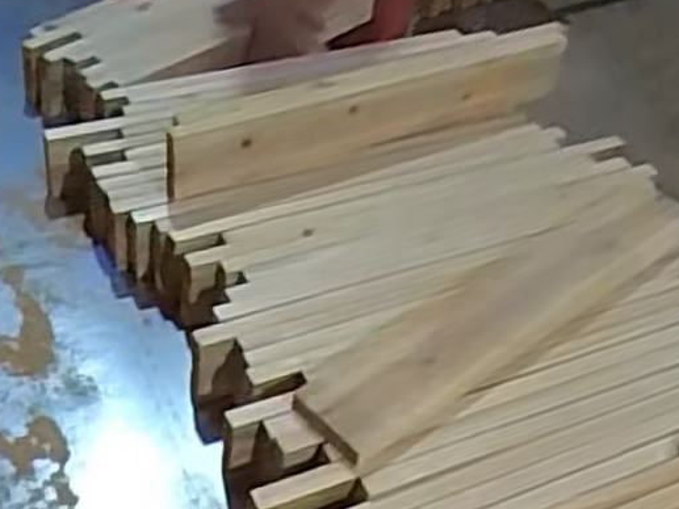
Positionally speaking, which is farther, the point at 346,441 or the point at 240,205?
the point at 240,205

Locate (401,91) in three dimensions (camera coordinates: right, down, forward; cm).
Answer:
(6.7, -17.9, 107.9)

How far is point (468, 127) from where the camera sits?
1.132 meters

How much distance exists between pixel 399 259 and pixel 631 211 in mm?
254

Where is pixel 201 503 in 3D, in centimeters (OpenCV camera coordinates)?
(-11.5, 20.7, 80.8)

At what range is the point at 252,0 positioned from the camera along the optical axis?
4.042ft

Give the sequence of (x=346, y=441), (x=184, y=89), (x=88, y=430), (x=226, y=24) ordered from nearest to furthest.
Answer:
1. (x=346, y=441)
2. (x=88, y=430)
3. (x=184, y=89)
4. (x=226, y=24)

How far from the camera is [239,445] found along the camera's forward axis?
0.789 meters

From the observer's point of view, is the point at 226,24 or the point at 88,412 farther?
the point at 226,24

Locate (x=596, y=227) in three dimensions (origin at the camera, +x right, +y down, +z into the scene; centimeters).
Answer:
(25.8, -2.7, 100.6)

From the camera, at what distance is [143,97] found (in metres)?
1.093

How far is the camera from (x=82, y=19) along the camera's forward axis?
1.166 meters

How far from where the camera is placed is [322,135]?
3.399ft

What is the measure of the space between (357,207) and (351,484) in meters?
0.339

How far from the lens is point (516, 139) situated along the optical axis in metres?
1.139

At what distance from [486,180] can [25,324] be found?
50.6cm

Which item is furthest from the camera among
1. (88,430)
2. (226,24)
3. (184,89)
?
(226,24)

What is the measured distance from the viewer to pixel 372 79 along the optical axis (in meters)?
1.059

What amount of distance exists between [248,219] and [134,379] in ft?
0.635

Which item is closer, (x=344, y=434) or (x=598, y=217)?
(x=344, y=434)

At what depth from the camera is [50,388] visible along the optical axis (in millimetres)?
863

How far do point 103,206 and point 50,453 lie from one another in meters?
0.286

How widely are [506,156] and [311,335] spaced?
373 millimetres
